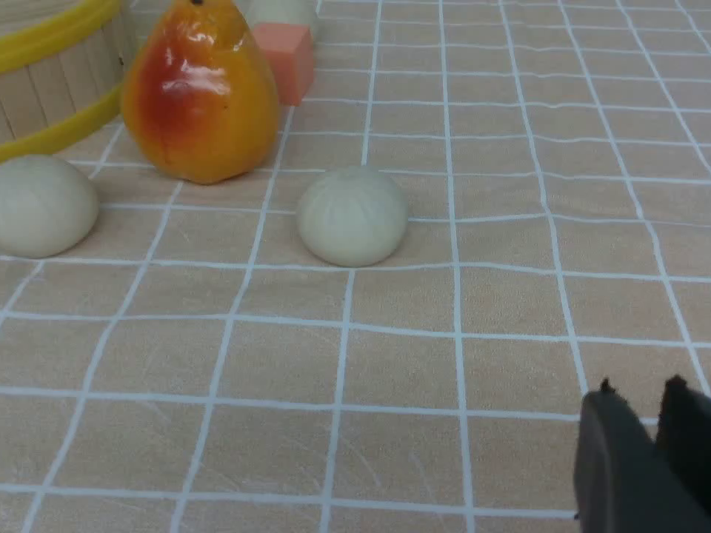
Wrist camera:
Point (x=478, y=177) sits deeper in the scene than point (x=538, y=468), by 0.129 m.
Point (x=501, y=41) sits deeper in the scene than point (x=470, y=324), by 0.201 m.
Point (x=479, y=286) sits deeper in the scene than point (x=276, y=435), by 0.055 m.
